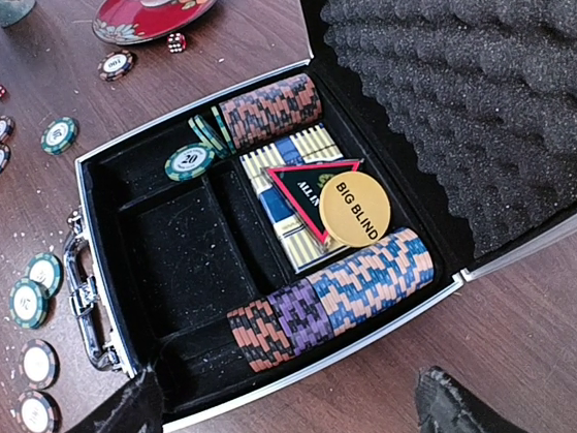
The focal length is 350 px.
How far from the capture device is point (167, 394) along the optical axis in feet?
0.588

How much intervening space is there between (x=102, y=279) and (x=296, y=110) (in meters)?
0.173

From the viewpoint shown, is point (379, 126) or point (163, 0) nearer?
point (379, 126)

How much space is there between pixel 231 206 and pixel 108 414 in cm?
18.9

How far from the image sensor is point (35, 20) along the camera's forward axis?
37.3 centimetres

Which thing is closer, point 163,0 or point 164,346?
point 164,346

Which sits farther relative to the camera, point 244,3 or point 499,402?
point 244,3

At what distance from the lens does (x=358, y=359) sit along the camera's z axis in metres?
0.211

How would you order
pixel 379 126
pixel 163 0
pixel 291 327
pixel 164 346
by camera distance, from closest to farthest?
pixel 291 327 < pixel 164 346 < pixel 379 126 < pixel 163 0

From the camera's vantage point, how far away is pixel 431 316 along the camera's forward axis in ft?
0.721

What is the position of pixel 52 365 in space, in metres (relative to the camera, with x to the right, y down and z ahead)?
(-0.175, 0.113, 0.204)

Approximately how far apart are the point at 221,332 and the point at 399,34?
0.195 m

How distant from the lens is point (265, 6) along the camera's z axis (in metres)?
0.345

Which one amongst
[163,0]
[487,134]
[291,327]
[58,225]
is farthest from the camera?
[163,0]

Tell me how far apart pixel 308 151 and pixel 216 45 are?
17.3cm

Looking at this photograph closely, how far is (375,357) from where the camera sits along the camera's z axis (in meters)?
0.211

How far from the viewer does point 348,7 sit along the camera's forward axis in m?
0.176

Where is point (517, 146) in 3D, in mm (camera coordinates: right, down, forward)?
(88, -26, 112)

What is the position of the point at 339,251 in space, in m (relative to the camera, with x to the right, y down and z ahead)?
(0.031, 0.022, 0.213)

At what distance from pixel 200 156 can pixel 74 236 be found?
11.2cm

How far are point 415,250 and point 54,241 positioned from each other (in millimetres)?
271

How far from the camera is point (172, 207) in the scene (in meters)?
0.247

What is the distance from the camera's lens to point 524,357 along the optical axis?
20.4 centimetres
